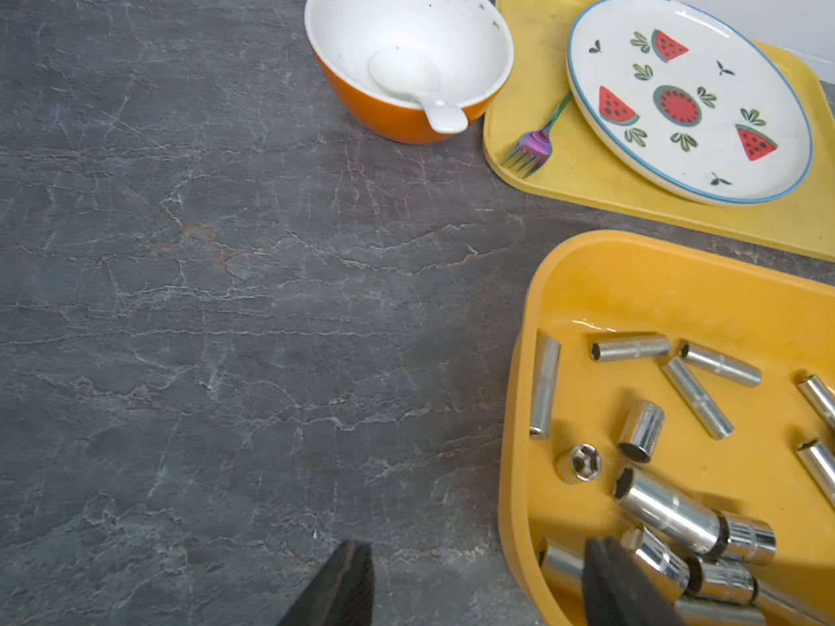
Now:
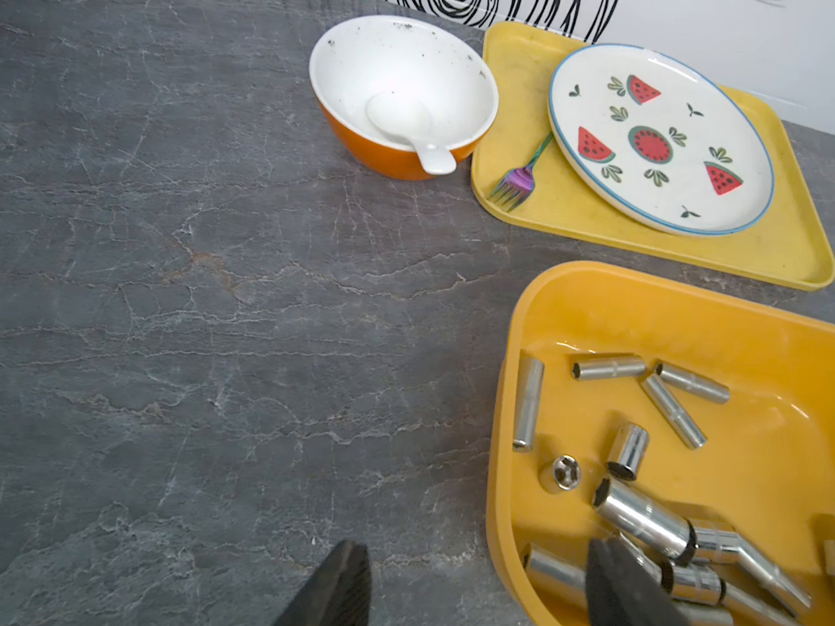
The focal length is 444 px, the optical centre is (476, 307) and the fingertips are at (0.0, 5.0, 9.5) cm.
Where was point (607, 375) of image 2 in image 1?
[629, 357]
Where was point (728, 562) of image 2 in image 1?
[762, 559]
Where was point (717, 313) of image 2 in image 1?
[750, 287]
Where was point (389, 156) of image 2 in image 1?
[394, 115]
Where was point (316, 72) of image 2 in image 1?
[313, 22]
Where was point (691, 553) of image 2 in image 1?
[722, 549]
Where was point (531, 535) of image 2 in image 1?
[548, 530]
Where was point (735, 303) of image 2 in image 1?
[771, 276]
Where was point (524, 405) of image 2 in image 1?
[539, 388]
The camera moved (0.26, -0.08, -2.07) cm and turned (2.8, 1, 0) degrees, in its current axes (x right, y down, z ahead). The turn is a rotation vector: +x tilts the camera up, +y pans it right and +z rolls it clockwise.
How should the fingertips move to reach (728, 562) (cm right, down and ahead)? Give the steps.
Match in image 1: (762, 559)
Lens distortion: small
With the camera's turn undone = (762, 559) rotated by (-2.8, -1, 0) degrees = (759, 585)
Shift in x = 759 - 728 = 31 px
Pixels from centre = 759 - 476 = 283 px
Depth = (focal length * move right - pixels from centre * move ahead) / shift = (444 * 0.26 - 283 * (-2.07)) / 31 = (115.44 - (-585.81)) / 31 = 701.25 / 31 = 22.6 cm
Right of the camera ≈ 12.9 cm
Down from the camera ≈ 12.2 cm
Offset = (right, down, depth) - fingertips = (12.9, 12.2, 22.6) - (0.0, 5.0, 9.5) = (12.9, 7.2, 13.1) cm
Is that point where the fingertips would close? no
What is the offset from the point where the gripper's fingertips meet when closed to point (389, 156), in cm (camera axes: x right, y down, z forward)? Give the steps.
Match in image 1: (394, 115)
Lens distortion: small, but non-square pixels can throw off triangulation
Estimated depth ≈ 26.0 cm
Right of the camera ≈ -5.1 cm
Down from the camera ≈ -8.3 cm
Offset = (right, down, depth) - fingertips = (-5.1, -8.3, 26.0) - (0.0, 5.0, 9.5) = (-5.1, -13.3, 16.5) cm
Is that point where the fingertips would close? no
